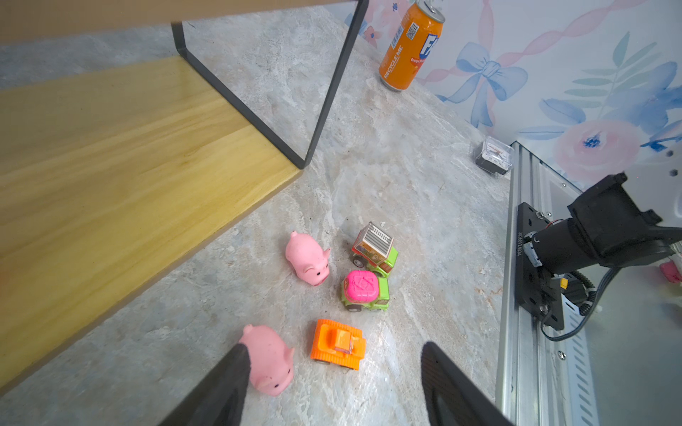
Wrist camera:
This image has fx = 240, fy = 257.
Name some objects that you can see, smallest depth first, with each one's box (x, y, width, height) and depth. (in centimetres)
pink toy pig: [239, 324, 55, 73]; 16.3 cm
orange toy vehicle: [311, 319, 55, 51]; 17.9 cm
wooden shelf: [0, 57, 301, 332]; 19.4 cm
green toy truck: [341, 270, 49, 42]; 20.6 cm
pink toy pig: [285, 231, 45, 55]; 20.9 cm
green toy truck: [352, 222, 46, 56]; 22.8 cm
orange soda can: [379, 0, 66, 91]; 37.3 cm
small clear box: [475, 136, 39, 39]; 43.3 cm

